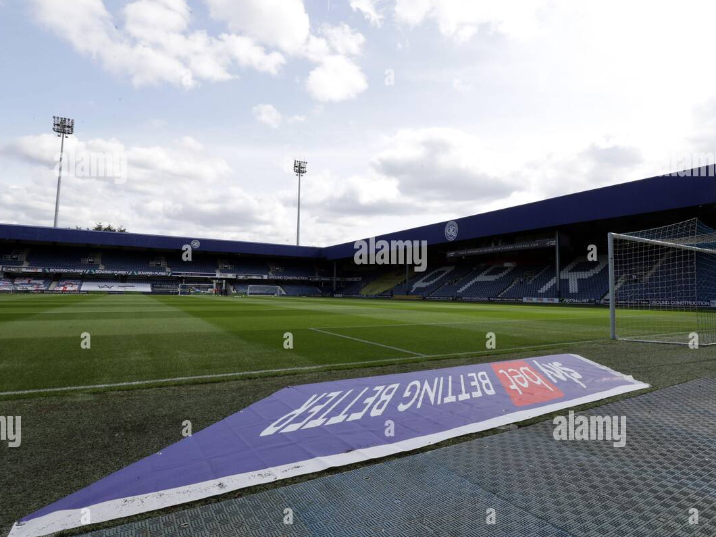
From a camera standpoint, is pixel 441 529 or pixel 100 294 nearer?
pixel 441 529

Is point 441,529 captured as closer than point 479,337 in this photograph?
Yes

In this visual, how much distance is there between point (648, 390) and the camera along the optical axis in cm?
476

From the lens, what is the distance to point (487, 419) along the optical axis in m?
3.88

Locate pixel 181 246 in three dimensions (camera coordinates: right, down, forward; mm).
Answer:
(-28208, -3313, 67432)

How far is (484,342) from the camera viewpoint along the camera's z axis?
31.1ft

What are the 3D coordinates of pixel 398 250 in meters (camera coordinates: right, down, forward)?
(6.21, -2.59, 59.01)

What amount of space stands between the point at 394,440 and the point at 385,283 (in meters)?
63.8

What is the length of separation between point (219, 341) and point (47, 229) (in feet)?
212

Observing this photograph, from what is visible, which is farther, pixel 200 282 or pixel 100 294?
pixel 200 282

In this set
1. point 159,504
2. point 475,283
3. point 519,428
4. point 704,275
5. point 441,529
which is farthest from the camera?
point 475,283

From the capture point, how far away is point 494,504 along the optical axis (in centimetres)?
225

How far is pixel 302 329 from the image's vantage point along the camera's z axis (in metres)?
12.7

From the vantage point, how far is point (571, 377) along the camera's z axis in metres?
5.66

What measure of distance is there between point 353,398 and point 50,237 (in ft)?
233

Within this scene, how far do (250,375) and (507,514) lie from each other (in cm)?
456

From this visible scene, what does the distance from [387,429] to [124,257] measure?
75.1 metres

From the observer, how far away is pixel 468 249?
51763 millimetres

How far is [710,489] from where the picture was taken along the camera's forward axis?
2310mm

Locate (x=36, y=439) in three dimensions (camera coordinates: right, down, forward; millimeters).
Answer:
(-2726, 1467, 3593)

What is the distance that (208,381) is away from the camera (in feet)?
18.8

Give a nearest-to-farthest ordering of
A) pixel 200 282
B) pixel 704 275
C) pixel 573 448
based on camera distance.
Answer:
1. pixel 573 448
2. pixel 704 275
3. pixel 200 282

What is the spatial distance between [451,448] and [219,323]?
12.4 m
